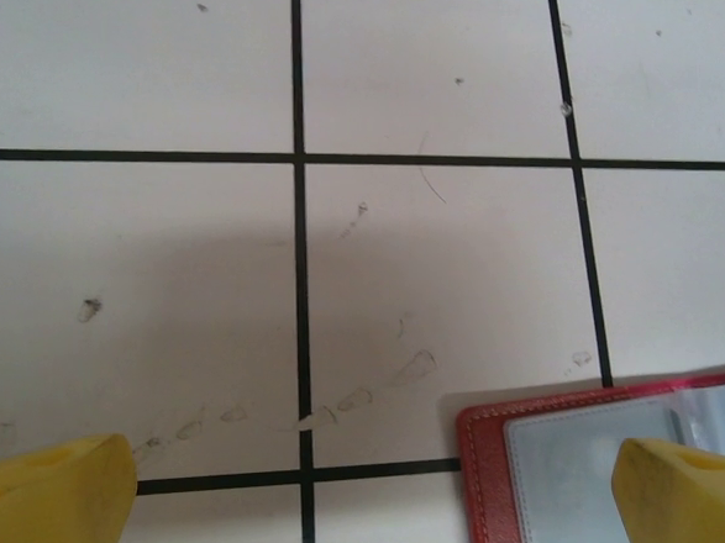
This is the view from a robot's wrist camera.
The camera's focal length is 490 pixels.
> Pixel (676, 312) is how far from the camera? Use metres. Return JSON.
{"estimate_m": 0.169}
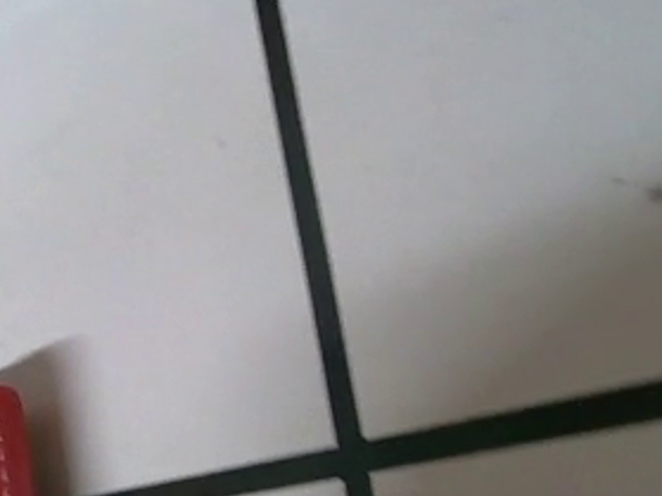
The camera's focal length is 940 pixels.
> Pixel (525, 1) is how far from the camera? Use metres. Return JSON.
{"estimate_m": 0.110}
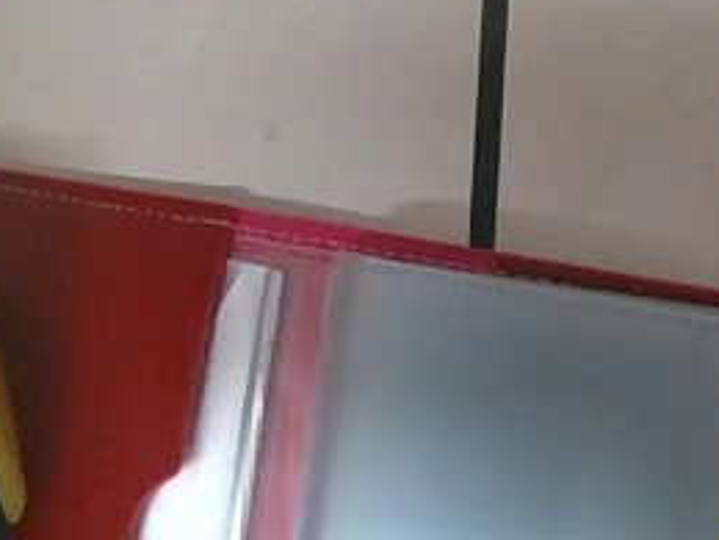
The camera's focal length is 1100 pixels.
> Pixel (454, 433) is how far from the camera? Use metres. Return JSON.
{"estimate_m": 0.155}
